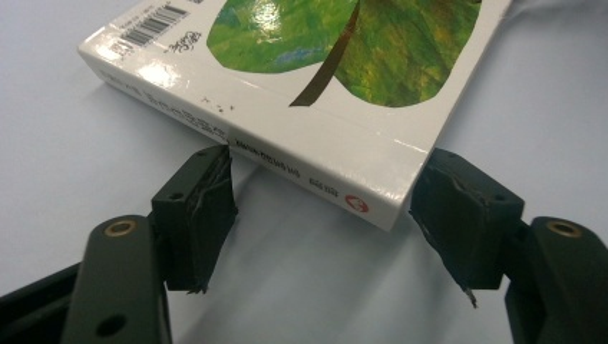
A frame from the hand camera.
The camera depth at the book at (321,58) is 0.100 meters.
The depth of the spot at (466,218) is 0.070 meters.
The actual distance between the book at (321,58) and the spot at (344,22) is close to 0.020 meters.
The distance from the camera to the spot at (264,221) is 0.105 meters.
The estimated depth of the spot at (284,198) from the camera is 0.108 meters.
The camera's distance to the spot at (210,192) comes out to 0.075 meters.
